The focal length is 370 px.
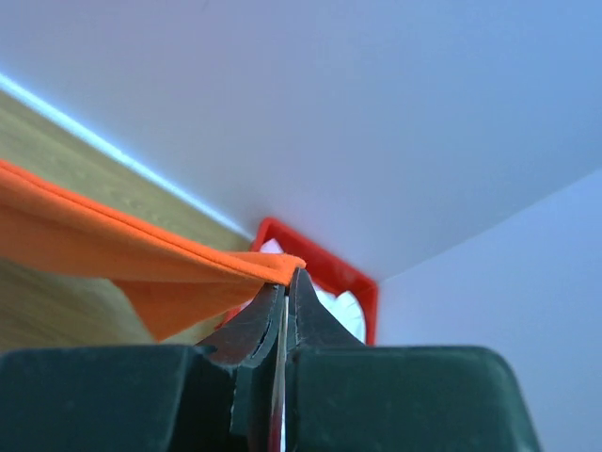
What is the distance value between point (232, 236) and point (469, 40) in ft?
1.682

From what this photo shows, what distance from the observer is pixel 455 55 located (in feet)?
1.431

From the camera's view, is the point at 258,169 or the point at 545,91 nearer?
the point at 545,91

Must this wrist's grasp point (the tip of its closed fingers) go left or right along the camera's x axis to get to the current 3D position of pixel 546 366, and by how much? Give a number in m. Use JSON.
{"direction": "right", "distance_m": 0.284}

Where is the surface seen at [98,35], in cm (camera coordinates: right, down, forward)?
(-27.4, -25.8, 49.1)

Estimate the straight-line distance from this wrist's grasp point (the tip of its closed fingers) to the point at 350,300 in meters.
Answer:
0.622

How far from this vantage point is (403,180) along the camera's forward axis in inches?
22.76

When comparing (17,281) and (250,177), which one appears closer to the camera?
(17,281)

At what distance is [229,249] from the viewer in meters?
0.720

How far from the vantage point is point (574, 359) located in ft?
1.316

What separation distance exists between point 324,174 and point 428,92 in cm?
19.9

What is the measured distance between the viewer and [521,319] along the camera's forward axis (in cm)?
47.1

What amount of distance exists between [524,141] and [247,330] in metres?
0.536

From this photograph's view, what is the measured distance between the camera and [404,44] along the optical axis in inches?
17.19

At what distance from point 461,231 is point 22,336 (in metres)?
0.663

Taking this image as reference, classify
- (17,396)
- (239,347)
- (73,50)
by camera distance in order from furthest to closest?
1. (73,50)
2. (239,347)
3. (17,396)

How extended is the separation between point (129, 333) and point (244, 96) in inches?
14.96

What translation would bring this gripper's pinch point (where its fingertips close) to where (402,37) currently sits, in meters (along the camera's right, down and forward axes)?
(0.121, -0.243, 0.283)

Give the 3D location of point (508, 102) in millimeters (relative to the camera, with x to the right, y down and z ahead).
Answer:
(260, -160, 466)

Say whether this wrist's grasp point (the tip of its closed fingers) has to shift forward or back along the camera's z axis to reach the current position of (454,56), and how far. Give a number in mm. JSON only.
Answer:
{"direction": "forward", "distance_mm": 288}

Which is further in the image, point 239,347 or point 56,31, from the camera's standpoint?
point 56,31

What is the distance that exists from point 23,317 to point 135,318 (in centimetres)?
13.8

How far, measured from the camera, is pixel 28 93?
0.590 m

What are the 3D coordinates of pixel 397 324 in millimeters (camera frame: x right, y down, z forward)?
(168, 170, 661)

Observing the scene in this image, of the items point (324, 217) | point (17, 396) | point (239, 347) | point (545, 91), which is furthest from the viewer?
point (324, 217)

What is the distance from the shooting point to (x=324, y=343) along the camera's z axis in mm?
77

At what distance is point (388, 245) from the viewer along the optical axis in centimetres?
69.8
